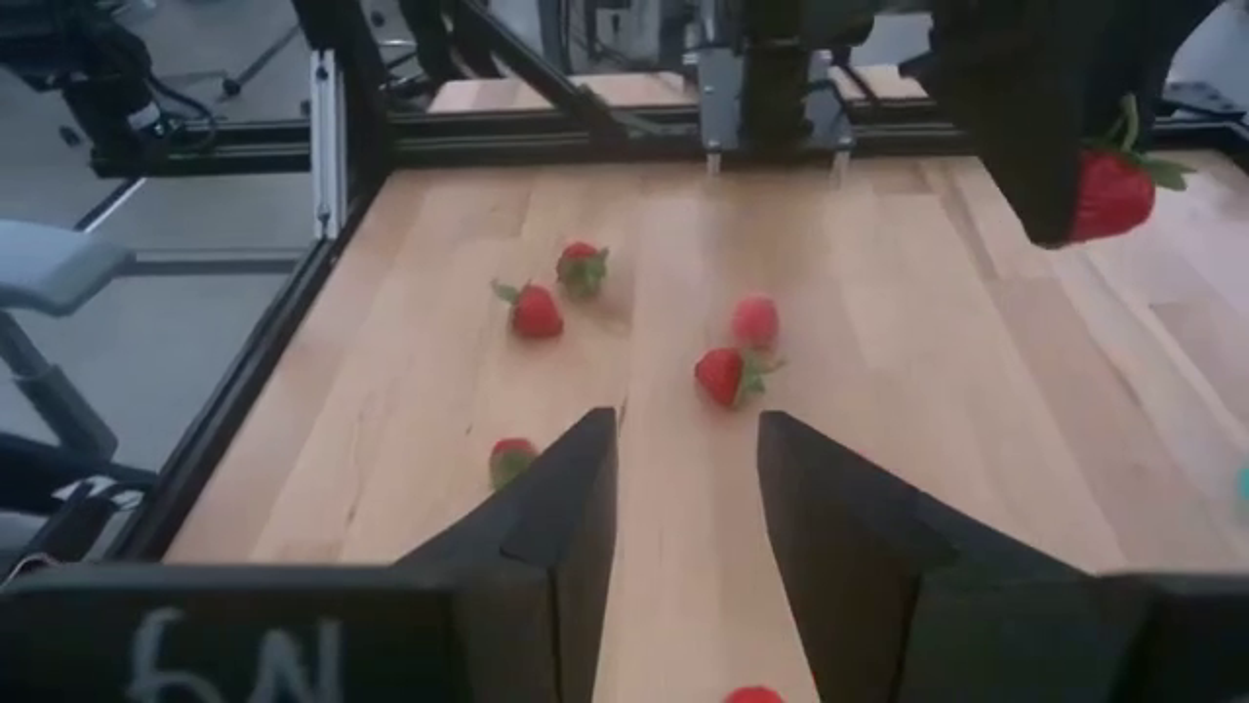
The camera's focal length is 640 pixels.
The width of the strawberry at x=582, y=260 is 3 cm.
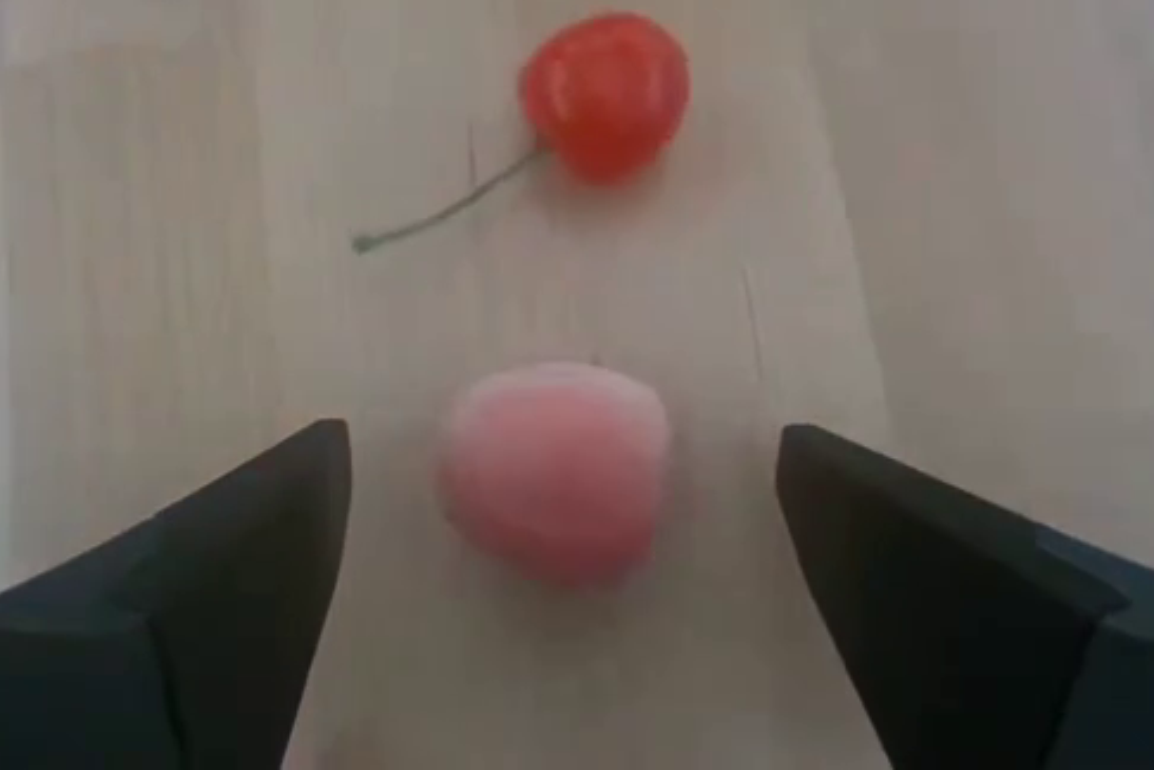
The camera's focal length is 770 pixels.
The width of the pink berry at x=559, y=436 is 3 cm.
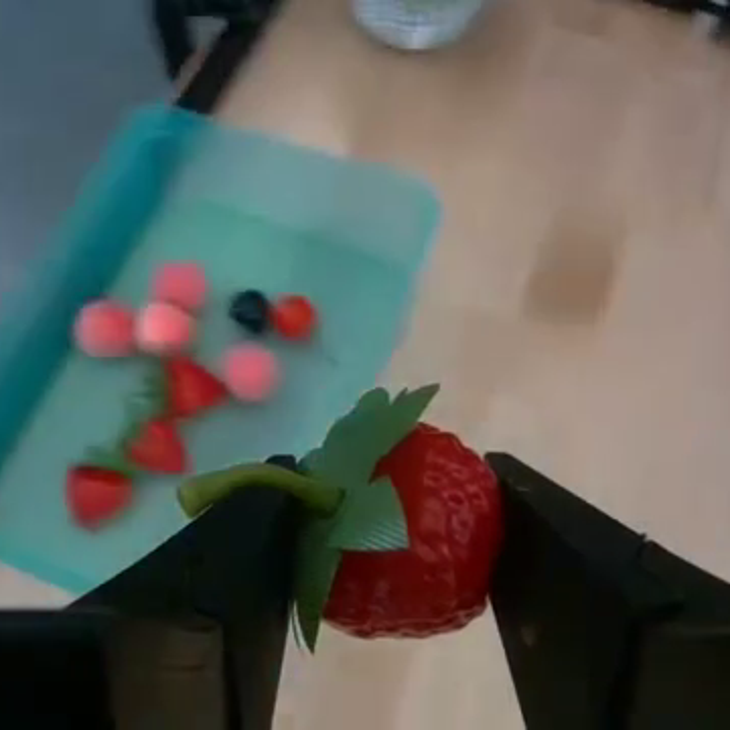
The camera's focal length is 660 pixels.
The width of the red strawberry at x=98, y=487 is 3 cm.
